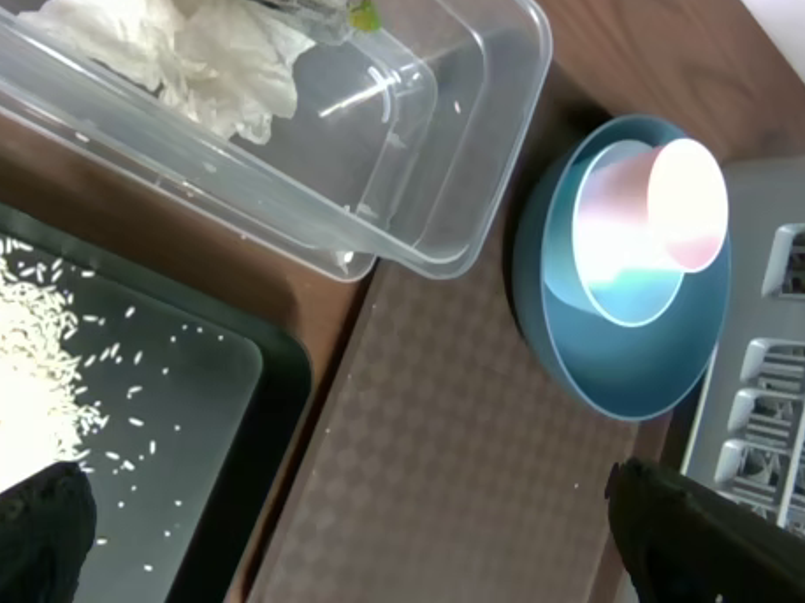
If the pink cup at [652, 201] started tipping sideways toward the white tissue at [192, 41], which side of the pink cup at [652, 201], right or left as the camera sees it, would need a brace? left
If the pink cup at [652, 201] should be pushed away from the white tissue at [192, 41], do the fingers go on its left or right side in the camera image? left
